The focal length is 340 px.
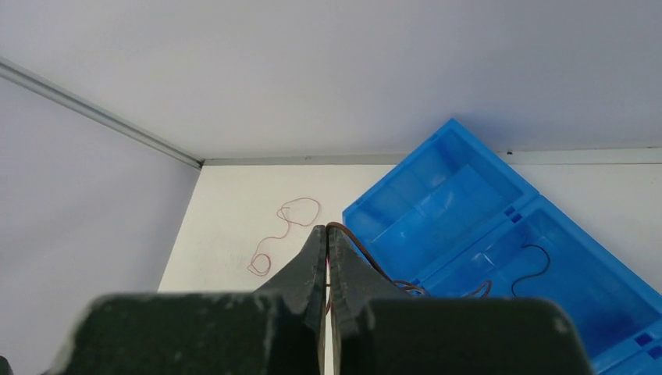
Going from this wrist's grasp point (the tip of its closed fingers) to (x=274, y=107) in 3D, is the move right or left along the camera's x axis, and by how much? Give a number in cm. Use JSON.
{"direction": "left", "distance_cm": 9.0}

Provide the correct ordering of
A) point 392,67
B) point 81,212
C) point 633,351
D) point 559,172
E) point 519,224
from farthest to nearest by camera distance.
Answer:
point 81,212 > point 559,172 > point 392,67 > point 519,224 > point 633,351

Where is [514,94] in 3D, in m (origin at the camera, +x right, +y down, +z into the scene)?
(0.222, -0.108, 0.395)

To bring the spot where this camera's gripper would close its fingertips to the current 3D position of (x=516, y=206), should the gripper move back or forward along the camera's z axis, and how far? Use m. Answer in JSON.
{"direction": "forward", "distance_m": 0.222}

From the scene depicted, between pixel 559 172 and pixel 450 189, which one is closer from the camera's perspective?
pixel 559 172

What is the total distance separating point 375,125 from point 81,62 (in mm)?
509

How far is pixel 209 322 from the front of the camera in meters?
0.031

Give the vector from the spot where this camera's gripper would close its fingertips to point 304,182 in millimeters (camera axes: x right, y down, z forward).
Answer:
(-51, -25, 566)

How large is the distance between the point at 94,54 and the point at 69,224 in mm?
414

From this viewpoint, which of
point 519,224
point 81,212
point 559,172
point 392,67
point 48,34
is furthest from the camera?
point 81,212

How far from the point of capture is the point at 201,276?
2.536ft

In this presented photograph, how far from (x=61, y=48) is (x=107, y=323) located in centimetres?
68.8

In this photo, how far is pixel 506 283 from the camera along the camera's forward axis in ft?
1.445

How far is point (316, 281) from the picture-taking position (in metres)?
0.083

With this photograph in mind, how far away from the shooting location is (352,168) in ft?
2.172

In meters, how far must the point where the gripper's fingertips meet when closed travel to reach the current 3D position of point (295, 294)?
0.077

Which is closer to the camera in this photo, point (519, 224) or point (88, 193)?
point (519, 224)

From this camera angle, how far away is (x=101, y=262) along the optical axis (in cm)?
79.0

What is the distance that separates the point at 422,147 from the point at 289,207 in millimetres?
338

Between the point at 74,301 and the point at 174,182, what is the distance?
0.357m

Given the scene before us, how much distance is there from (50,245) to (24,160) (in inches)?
7.22

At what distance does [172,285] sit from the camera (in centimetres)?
81.8

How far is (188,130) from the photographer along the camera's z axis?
2.520 ft

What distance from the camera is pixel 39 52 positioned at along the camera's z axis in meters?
0.571

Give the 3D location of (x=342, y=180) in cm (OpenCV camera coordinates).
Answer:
(2.7, -1.1, 66.5)

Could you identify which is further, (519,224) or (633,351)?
(519,224)

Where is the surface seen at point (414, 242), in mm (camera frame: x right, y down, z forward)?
(138, 91, 533)
